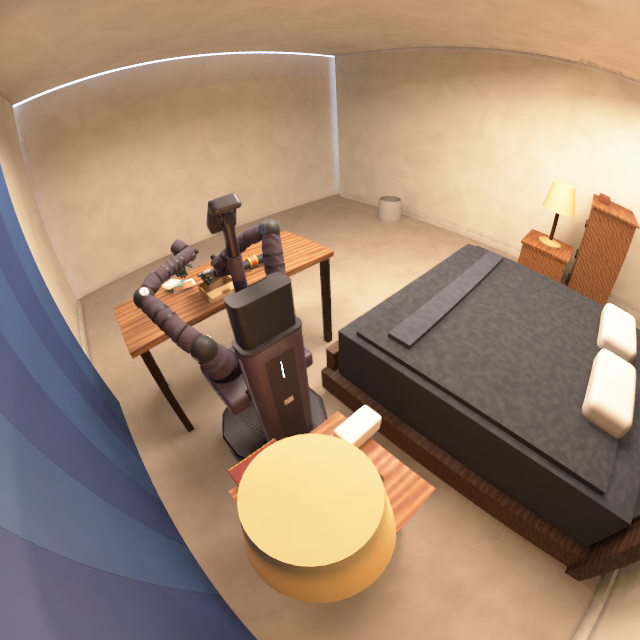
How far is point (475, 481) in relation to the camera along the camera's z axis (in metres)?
1.287

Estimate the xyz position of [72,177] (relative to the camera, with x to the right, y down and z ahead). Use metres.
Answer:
(-2.958, -1.703, 2.589)

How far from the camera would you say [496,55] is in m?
2.303

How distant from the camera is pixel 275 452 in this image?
18.29 inches

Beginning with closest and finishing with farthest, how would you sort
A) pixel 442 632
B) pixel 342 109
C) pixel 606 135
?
pixel 442 632 → pixel 606 135 → pixel 342 109

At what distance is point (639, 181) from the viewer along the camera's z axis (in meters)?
1.804

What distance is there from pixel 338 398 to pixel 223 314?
1470 mm

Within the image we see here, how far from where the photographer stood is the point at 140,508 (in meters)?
1.016

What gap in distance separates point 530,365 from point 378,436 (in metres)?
0.988

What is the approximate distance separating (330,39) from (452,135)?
6.768 feet

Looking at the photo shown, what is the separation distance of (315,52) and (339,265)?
358.6cm

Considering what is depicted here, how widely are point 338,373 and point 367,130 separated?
4260 millimetres

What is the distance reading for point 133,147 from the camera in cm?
295.9

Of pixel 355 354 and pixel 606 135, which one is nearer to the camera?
pixel 355 354

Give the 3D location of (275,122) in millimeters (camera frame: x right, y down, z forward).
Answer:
(-691, -3068, 4107)

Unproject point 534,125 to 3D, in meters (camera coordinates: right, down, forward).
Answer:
(2.513, -2.279, 2.506)

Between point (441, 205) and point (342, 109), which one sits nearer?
point (441, 205)

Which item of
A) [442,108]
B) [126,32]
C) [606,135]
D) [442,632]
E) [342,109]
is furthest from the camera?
[342,109]

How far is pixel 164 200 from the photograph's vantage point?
142.17 inches

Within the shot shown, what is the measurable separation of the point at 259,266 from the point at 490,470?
69.16 inches

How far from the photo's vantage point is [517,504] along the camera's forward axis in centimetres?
114.0

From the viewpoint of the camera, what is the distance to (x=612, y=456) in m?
0.863
